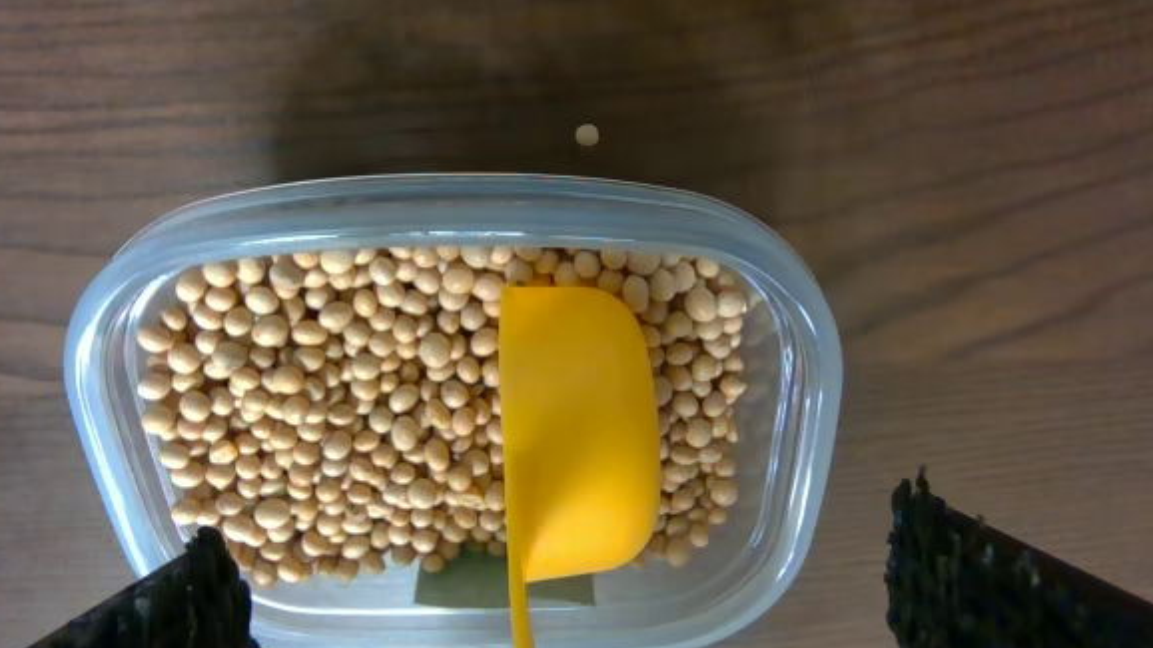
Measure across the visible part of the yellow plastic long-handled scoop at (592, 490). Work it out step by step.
Actual size ≈ 3.3 cm
Opposite edges: (506, 495), (660, 487)
Apparent size = √((660 − 506)² + (495 − 487)²) = 154 px
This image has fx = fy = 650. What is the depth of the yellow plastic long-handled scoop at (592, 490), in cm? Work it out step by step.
Distance = focal length × actual size ÷ apparent size = 650 × 3.3 ÷ 154 = 13.9 cm
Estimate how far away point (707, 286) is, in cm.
14.5
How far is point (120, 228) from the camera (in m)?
0.19
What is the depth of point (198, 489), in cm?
15.4
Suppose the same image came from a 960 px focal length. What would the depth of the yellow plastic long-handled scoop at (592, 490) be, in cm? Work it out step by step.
Distance = focal length × actual size ÷ apparent size = 960 × 3.3 ÷ 154 = 20.6 cm
